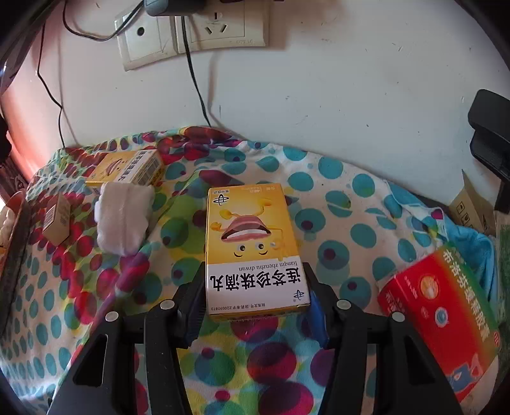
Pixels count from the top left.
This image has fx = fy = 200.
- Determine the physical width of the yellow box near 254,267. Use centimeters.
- Around 5.0 cm across.
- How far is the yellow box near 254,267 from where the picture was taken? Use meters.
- 0.098 m or so.
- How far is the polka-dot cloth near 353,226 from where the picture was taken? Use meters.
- The camera is 0.146 m from the polka-dot cloth near 353,226.
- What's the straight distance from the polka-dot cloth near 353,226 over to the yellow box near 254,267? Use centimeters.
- ~9.5 cm
